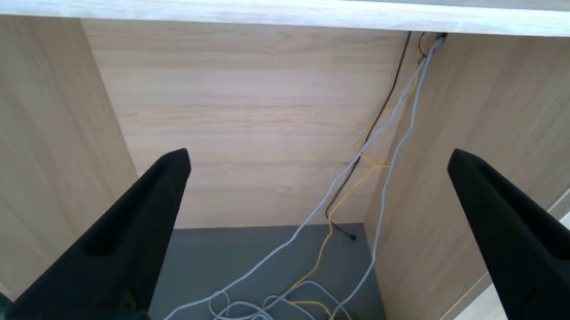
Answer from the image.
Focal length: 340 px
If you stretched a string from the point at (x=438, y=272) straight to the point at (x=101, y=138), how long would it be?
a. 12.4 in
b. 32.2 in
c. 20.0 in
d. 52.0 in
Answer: b. 32.2 in
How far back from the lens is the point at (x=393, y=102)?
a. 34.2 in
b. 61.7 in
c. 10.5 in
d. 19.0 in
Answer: a. 34.2 in
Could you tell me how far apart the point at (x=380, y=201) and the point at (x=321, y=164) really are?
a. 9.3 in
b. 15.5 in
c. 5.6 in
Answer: a. 9.3 in
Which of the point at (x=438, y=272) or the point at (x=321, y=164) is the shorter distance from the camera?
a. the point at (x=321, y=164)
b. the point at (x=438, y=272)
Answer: b. the point at (x=438, y=272)
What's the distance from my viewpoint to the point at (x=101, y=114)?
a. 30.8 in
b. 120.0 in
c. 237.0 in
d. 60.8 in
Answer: a. 30.8 in
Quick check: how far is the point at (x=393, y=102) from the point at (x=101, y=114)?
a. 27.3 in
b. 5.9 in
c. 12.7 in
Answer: a. 27.3 in
